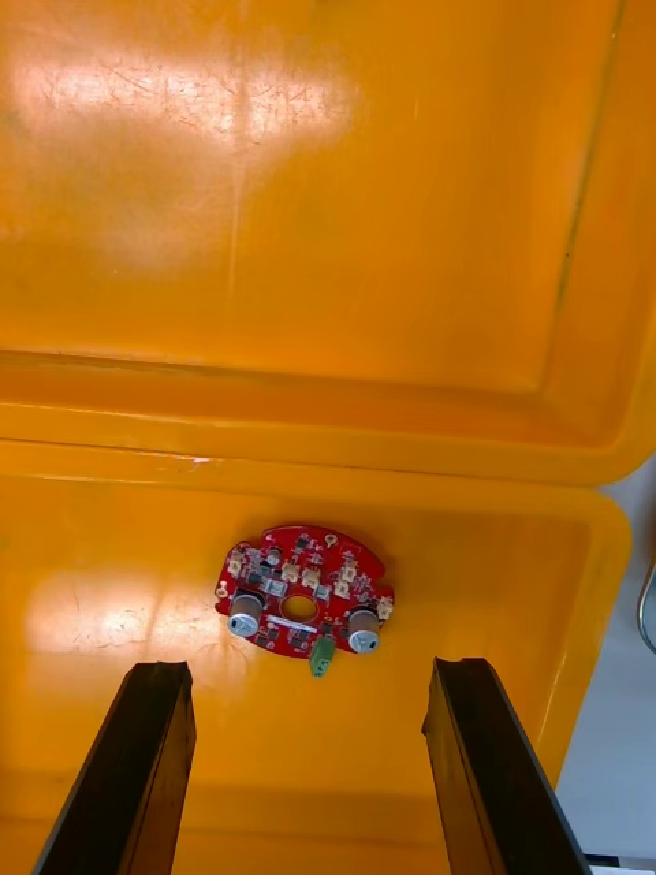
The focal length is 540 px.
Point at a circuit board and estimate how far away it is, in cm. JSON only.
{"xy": [328, 579], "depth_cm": 27.6}
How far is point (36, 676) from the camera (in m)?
0.313
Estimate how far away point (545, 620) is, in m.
0.244
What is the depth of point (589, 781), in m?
0.337
